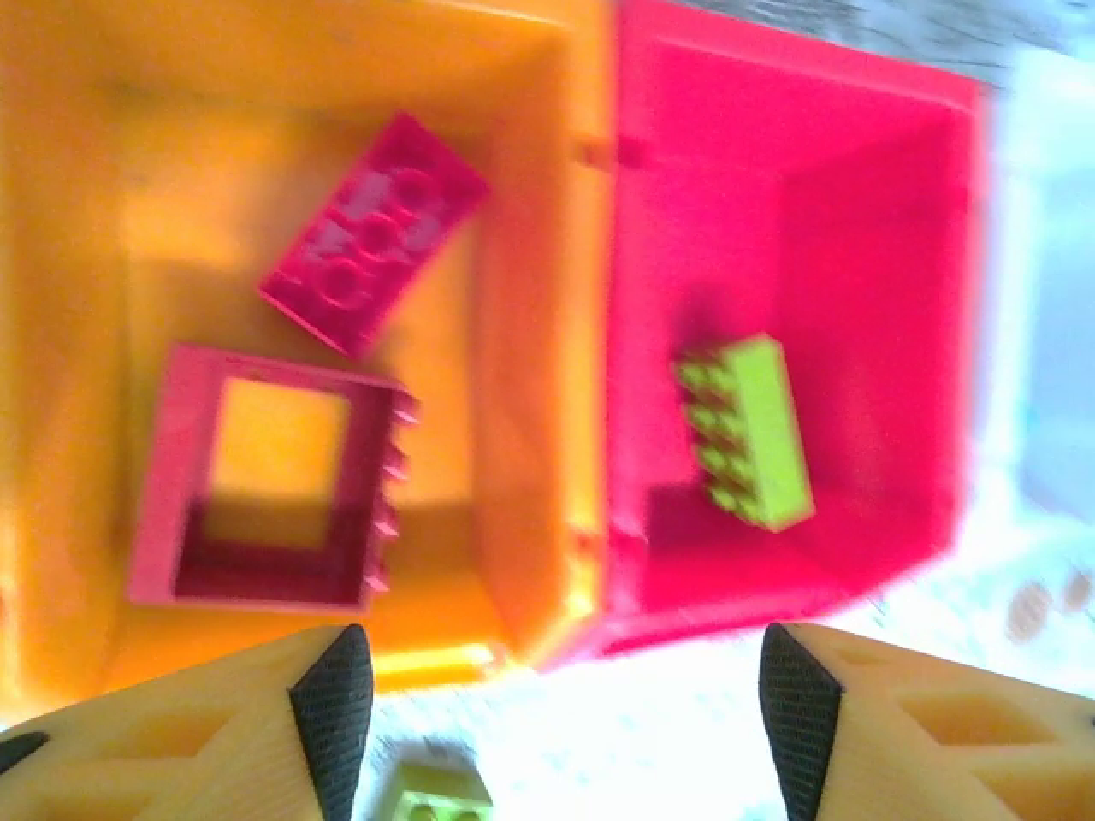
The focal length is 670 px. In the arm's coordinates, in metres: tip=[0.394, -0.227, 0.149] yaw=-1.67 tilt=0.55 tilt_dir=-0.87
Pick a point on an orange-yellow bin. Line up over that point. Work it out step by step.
Orange-yellow bin: at (177, 135)
Going straight down, the gripper lands at: (403, 496)
Gap right in the picture ≈ -0.060 m
Gap up in the picture ≈ 0.106 m
Picture right, in the arm's axes = (cos(yaw), sin(yaw)) = (cos(-1.67), sin(-1.67)) = (-0.099, -0.995)
Picture up, in the arm's axes = (-sin(yaw), cos(yaw)) = (0.995, -0.099)
Move = gap right · picture right + gap up · picture up = -0.060 · (-0.099, -0.995) + 0.106 · (0.995, -0.099) = (0.111, 0.049) m
Goal = tip + move = (0.394, -0.227) + (0.111, 0.049) = (0.505, -0.178) m
Length of the move = √(0.111² + 0.049²) = 0.121 m
Lined up to begin with (within 0.02 m)? 0.121 ≥ 0.02, so no
